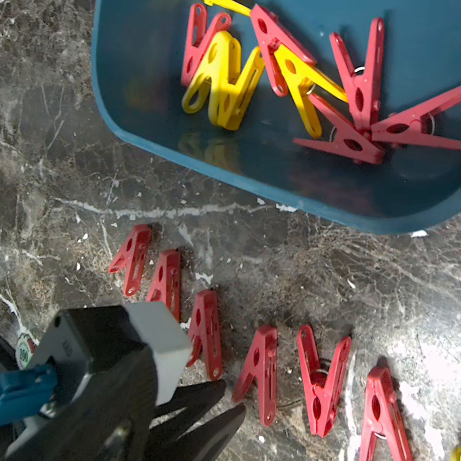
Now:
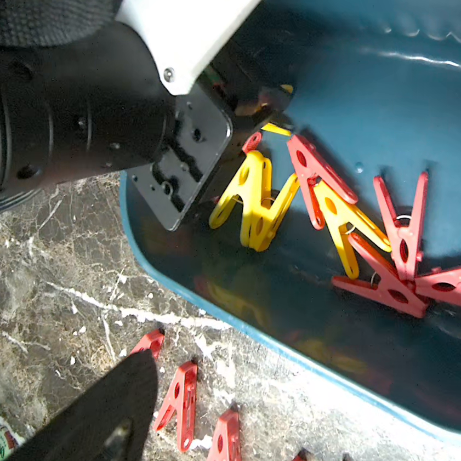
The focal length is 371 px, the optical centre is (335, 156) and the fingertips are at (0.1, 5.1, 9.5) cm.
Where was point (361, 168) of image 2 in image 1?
[322, 31]
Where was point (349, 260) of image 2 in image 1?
[310, 120]
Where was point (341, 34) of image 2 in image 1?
out of view
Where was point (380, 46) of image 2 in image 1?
out of view
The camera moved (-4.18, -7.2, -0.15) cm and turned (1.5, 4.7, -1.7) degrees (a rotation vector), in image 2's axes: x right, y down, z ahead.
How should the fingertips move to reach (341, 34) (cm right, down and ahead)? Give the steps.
In image 1: out of view, so can't triangulate
Depth ~ 22.6 cm
Right of the camera ~ 0.4 cm
Down from the camera ~ -6.9 cm
From the fingertips = (right, down, depth) - fingertips = (0.4, -6.9, 22.6) - (0.1, 5.1, 9.5) = (0.3, -12.0, 13.1) cm
Would the fingertips close on that exact spot? no
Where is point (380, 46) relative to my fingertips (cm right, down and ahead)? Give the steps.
In image 1: out of view, so can't triangulate
Depth ~ 22.1 cm
Right of the camera ~ 2.7 cm
Down from the camera ~ -6.1 cm
From the fingertips = (right, down, depth) - fingertips = (2.7, -6.1, 22.1) - (0.1, 5.1, 9.5) = (2.6, -11.2, 12.6) cm
Would the fingertips close on that exact spot? no
